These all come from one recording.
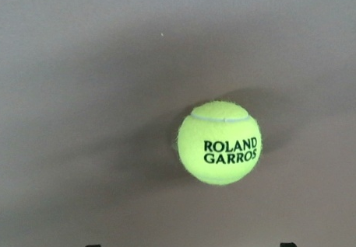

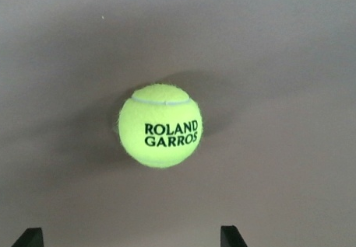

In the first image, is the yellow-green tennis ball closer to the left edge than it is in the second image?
No.
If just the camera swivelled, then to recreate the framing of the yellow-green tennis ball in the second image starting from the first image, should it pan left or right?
Right.
